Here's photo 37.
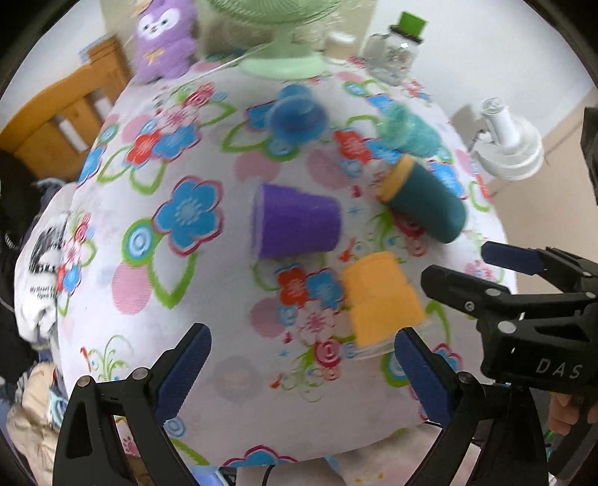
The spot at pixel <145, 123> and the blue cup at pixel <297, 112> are 9.7 inches apart.
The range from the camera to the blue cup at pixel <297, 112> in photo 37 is 10.2 inches.
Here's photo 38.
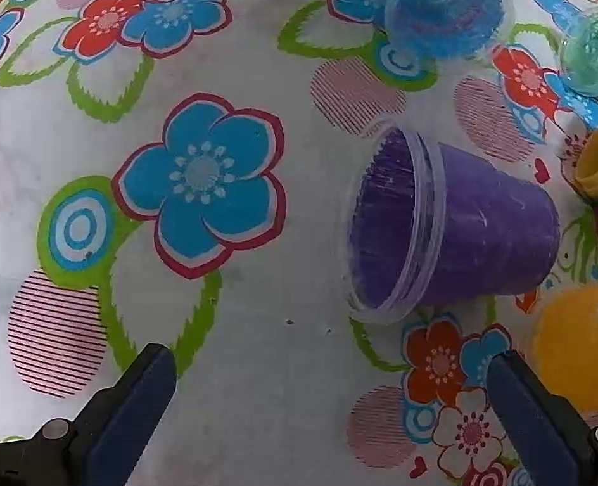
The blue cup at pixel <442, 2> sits 8.4 inches from the camera.
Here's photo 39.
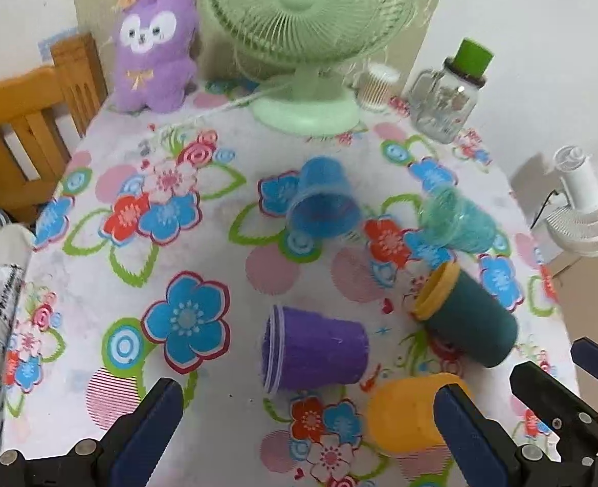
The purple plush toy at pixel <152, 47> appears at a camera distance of 13.8 inches.
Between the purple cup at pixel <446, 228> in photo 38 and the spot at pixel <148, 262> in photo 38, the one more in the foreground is the purple cup at pixel <446, 228> in photo 38.
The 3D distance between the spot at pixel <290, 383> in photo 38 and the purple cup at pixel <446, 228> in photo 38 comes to 3.6 inches.
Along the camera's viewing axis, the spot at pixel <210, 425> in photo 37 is 6.7 inches out.
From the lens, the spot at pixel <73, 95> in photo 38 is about 7.5 inches away.
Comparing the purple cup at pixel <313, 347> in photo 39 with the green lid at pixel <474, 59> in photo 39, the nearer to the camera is the purple cup.
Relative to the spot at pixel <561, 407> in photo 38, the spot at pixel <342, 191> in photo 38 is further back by 4.4 inches.
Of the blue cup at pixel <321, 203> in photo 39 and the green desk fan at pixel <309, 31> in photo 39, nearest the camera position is the green desk fan.
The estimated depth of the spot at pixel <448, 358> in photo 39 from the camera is 11.1 inches.
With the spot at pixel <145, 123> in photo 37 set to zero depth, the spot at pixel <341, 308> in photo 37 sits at -1.3 inches.
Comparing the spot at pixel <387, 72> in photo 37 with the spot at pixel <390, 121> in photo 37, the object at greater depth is the spot at pixel <387, 72> in photo 37.
